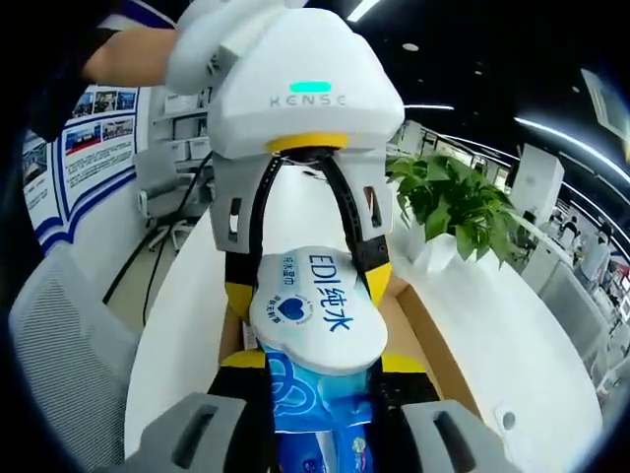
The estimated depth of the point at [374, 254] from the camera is 5 in.
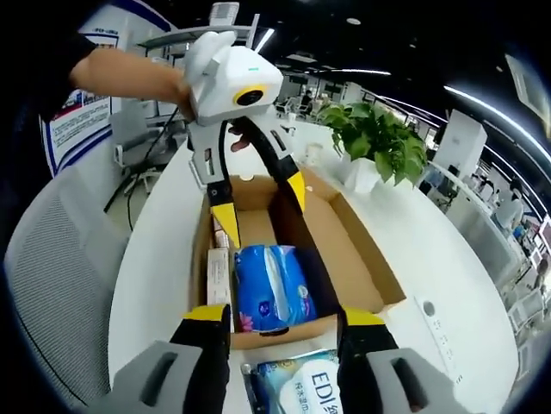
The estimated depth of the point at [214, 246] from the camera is 12 in.
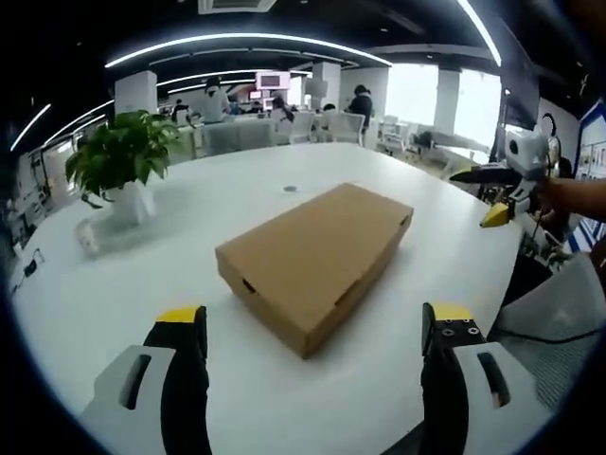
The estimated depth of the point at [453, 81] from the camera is 121 in.
